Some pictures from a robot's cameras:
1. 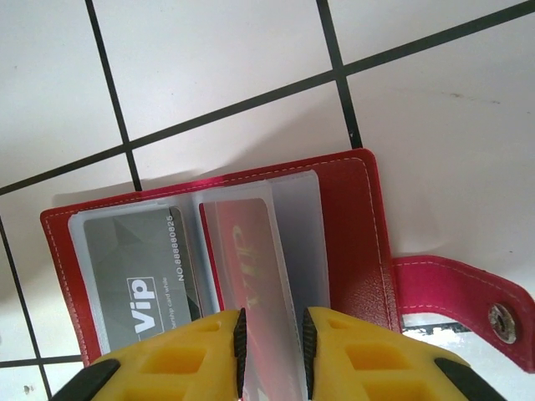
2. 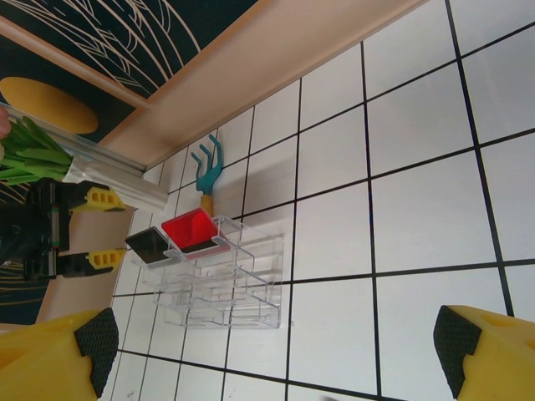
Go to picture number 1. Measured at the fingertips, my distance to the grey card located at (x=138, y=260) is 3.0in.
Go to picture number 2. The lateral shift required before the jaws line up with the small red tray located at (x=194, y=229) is 3.3in left.
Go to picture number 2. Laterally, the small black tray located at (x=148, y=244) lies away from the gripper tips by 6.1in left.
